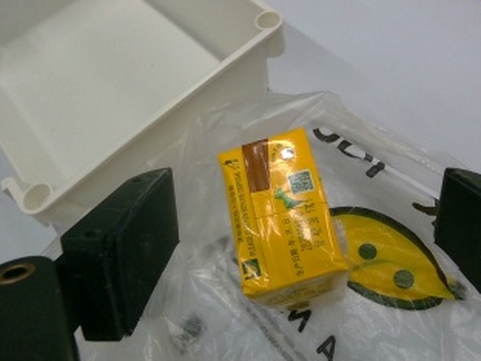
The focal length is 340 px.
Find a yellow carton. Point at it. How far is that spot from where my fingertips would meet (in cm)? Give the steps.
Where the fingertips would meet: at (314, 195), depth ~ 11.2 cm
Yellow carton: at (292, 259), depth ~ 12.4 cm
Forward = object depth - fingertip depth = 12.4 - 11.2 = 1.2 cm
Right of the fingertips ~ -0.7 cm
Down from the fingertips ~ 2.5 cm
Distance = sqrt(forward**2 + right**2 + down**2) = sqrt(1.2**2 + (-0.7)**2 + 2.5**2) = 2.9 cm
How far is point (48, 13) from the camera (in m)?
0.363
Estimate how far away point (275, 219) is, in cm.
13.1
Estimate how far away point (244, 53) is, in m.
0.212
